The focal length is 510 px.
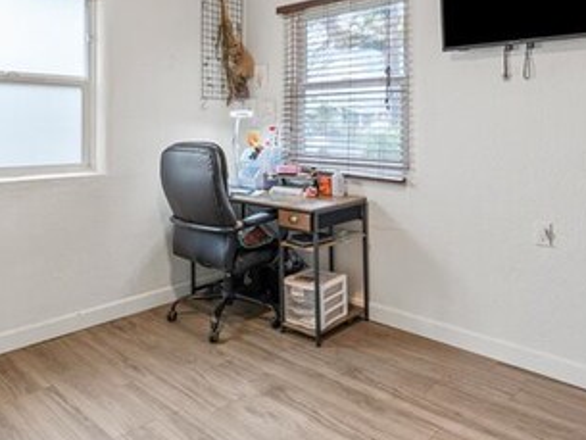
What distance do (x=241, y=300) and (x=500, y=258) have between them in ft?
5.50

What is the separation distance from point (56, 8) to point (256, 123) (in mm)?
1616

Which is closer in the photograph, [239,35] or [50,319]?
[50,319]

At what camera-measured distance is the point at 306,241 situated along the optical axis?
3.24m

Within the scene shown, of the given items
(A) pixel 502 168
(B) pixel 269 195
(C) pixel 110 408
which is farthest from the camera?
(B) pixel 269 195

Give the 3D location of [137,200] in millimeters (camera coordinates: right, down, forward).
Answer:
(-1028, -141, 3273)

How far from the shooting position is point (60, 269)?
294 cm

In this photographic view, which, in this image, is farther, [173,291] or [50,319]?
[173,291]

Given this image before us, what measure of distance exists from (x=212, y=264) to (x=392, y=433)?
50.2 inches

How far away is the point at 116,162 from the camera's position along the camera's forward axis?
312cm

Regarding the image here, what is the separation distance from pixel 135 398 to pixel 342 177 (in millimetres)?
1738

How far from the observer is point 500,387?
2661 mm

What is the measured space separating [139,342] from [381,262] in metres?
1.52

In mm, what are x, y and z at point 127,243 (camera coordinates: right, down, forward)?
(-1074, 129, 3256)

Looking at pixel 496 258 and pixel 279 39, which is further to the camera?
pixel 279 39

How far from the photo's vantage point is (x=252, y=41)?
3.74 meters

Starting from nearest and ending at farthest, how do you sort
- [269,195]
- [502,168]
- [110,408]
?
[110,408] < [502,168] < [269,195]

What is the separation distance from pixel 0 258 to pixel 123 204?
0.78 m

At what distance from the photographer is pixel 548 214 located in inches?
104

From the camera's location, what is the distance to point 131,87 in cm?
313

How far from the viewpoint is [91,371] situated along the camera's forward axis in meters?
2.61

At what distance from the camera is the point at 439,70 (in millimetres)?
2891

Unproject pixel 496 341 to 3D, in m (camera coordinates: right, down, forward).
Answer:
(1.03, 0.59, 2.92)
